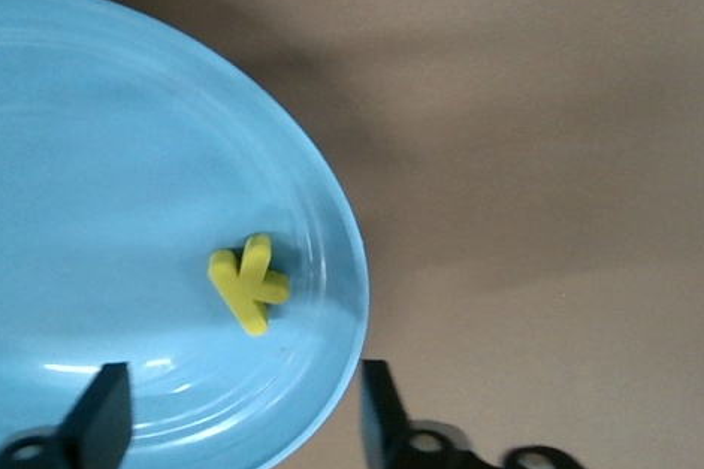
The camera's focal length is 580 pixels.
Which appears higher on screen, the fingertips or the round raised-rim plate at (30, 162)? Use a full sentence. The round raised-rim plate at (30, 162) is higher in the camera image.
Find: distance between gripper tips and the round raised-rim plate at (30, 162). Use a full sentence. The straight-line distance between the gripper tips and the round raised-rim plate at (30, 162) is 93 mm.
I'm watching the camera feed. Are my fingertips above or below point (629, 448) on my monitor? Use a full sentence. The fingertips appear above point (629, 448) in the photo.
